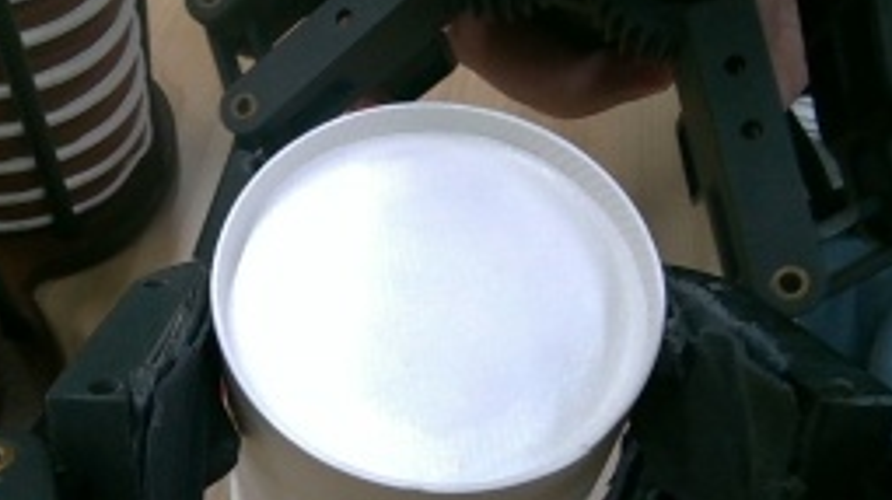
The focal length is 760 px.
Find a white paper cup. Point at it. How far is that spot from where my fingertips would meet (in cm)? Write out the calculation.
Where the fingertips would meet: pixel (421, 350), depth ≈ 11.2 cm
White paper cup: pixel (439, 270), depth ≈ 9.1 cm
Ahead = object depth - fingertip depth = 9.1 - 11.2 = -2.1 cm
Right of the fingertips ≈ 0.0 cm
Down from the fingertips ≈ -1.1 cm
Straight-line distance = √(ahead² + right² + down²) = √((-2.1)² + 0.0² + (-1.1)²) = 2.4 cm
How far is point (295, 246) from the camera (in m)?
0.093
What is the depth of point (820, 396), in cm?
6.8
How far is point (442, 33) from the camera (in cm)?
14.0
